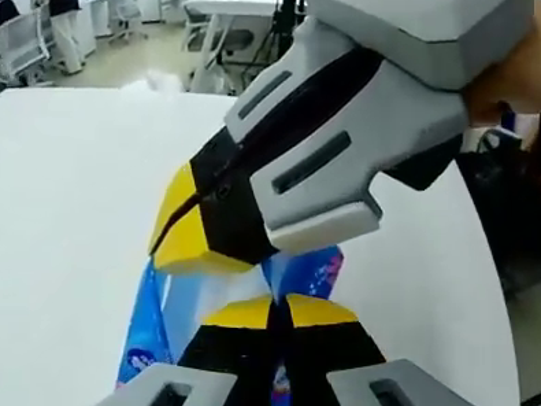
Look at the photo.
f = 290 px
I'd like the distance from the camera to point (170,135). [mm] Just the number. 404
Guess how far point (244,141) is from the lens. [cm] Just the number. 10.4
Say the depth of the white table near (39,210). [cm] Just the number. 28.6
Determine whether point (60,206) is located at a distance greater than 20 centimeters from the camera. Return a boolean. True
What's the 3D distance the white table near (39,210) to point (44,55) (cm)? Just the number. 297.7
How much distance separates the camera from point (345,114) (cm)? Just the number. 7.9
